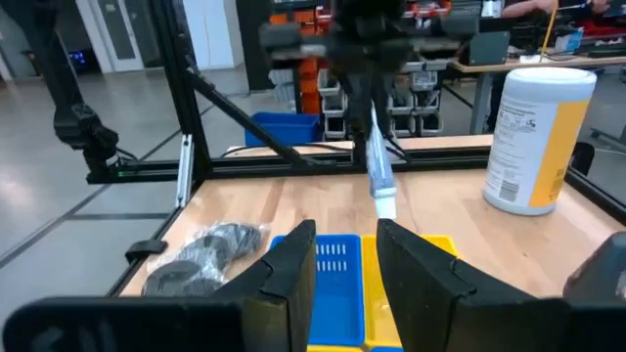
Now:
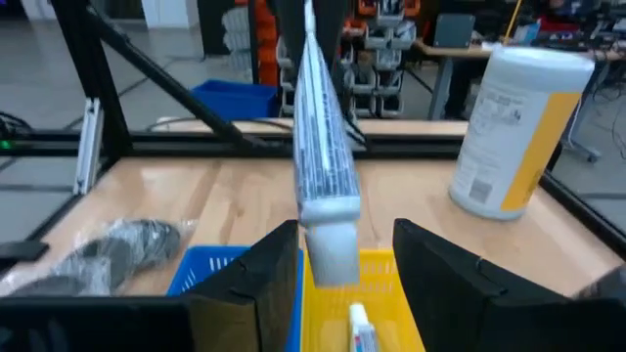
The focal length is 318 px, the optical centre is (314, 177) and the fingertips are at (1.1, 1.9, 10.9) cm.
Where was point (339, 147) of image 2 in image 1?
[380, 159]
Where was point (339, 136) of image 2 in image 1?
[381, 151]
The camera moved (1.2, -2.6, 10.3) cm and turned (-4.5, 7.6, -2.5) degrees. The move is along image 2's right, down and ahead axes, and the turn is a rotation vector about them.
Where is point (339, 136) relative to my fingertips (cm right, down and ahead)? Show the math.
Match in image 1: (381, 151)
Lens distortion: small
With the camera's turn undone = (381, 151) rotated by (4.5, -7.6, 2.5) degrees = (340, 128)
Shift in y = 128 - 136 = -8 px, too small to triangulate
Depth ≈ 10.2 cm
Right of the camera = (x - centre x) · depth / focal length = (339 - 314) · 10.2 / 318 = 0.8 cm
Down from the camera = (y - centre y) · depth / focal length = (136 - 177) · 10.2 / 318 = -1.3 cm
Offset = (right, down, depth) - fingertips = (0.8, -1.3, 10.2) - (1.1, 1.9, 10.9) = (-0.3, -3.2, -0.7) cm
Between the fingers? no
